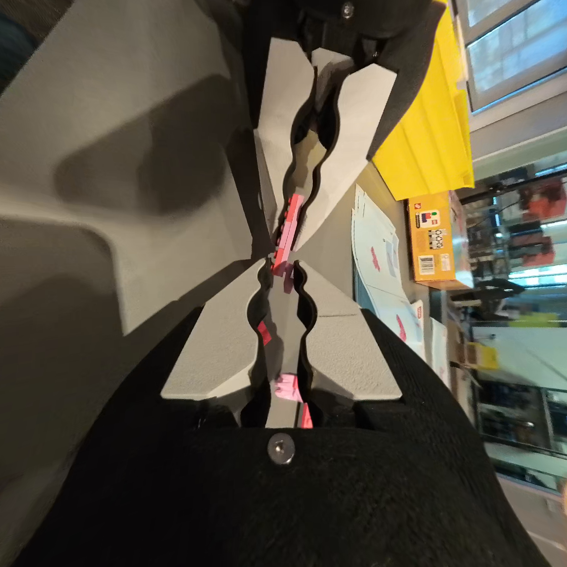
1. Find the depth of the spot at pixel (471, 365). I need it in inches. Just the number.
101.7
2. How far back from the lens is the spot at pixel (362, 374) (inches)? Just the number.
2.7
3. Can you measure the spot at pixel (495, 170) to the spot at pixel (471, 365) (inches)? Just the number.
88.6
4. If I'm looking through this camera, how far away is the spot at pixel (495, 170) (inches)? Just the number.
109.2
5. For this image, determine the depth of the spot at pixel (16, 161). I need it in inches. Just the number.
3.4
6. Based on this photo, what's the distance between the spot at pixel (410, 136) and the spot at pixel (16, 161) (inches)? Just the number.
13.7
